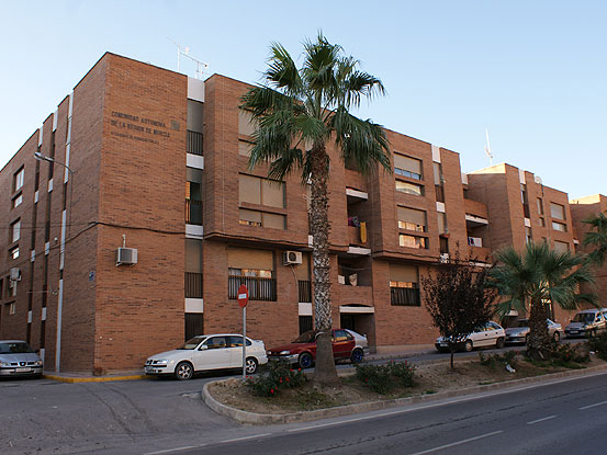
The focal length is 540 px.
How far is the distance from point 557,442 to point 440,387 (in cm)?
717

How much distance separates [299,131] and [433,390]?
25.8 feet

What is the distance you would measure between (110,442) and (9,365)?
41.5ft

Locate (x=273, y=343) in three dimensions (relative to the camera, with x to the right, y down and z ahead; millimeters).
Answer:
(-1340, 5282, 24382)

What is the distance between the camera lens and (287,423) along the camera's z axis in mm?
11011

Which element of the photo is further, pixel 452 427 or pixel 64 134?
pixel 64 134

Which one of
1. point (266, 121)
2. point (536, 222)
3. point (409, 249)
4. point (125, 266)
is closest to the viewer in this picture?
point (266, 121)

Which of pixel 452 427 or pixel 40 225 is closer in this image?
pixel 452 427

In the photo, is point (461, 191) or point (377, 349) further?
point (461, 191)

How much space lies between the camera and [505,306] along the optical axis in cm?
1803

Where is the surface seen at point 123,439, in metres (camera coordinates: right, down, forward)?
(-3.24, 3.81, 9.74)

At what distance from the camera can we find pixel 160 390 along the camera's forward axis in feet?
48.2

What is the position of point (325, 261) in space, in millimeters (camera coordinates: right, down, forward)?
(579, 893, 14068)

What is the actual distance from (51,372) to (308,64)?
1675 cm

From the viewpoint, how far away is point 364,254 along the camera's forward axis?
2960 cm

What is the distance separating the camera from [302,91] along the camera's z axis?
1526 cm

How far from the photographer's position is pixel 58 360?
22.8m

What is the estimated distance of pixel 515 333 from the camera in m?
30.0

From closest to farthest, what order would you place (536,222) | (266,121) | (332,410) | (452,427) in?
(452,427) → (332,410) → (266,121) → (536,222)

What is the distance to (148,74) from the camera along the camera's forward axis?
75.3 feet

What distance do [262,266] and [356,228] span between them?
6.77 meters

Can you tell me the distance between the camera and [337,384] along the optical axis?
13.4 meters

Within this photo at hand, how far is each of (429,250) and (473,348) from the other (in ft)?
22.6
